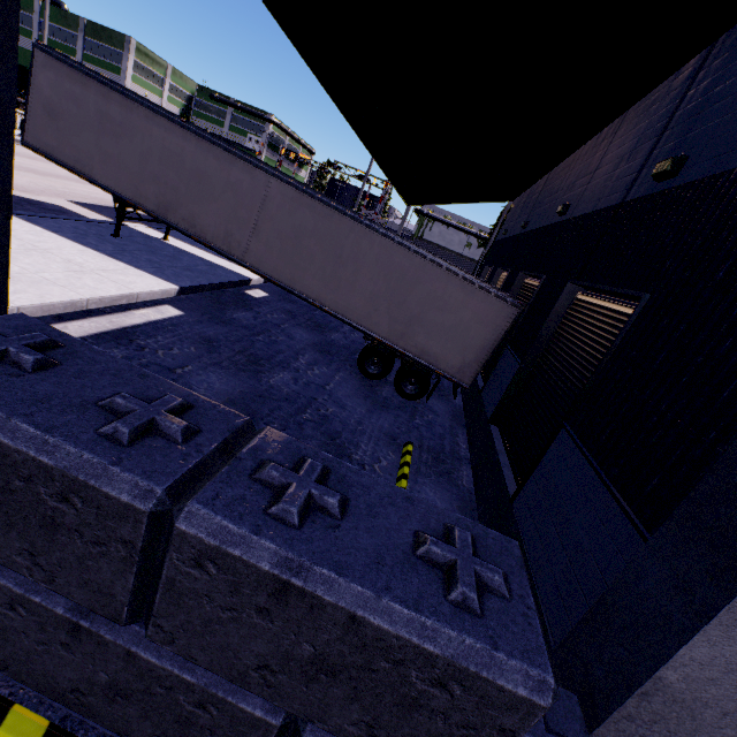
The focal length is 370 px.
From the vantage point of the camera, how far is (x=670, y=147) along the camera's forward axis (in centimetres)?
575

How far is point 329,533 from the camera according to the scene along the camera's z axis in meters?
1.92

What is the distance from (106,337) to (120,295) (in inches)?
48.9

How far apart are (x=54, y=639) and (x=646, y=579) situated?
13.0 feet

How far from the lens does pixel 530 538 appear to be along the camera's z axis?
16.0 ft

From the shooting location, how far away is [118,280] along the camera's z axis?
8523 millimetres

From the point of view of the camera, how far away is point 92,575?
194cm

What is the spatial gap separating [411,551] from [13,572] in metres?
2.31

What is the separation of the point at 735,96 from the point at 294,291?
9251 millimetres

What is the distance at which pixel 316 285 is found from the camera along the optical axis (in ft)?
34.9

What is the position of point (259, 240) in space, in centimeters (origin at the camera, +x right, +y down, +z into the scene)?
(-312, -369, 1058)

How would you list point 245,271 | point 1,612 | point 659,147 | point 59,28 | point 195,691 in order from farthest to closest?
point 59,28
point 245,271
point 659,147
point 1,612
point 195,691

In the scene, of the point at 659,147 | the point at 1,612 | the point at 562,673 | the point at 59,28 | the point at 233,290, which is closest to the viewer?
the point at 1,612

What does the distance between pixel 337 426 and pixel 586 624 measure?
18.5 feet

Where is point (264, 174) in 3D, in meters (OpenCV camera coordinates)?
(-2.84, -5.28, 10.03)

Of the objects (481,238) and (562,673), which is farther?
(481,238)

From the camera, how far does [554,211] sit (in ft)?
37.0

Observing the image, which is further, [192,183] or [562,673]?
[192,183]

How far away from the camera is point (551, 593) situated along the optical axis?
158 inches

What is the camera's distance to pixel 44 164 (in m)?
19.9

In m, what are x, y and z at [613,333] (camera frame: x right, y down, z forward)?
(3.63, -0.52, 5.47)

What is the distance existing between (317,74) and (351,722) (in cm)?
866

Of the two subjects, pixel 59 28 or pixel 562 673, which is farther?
pixel 59 28
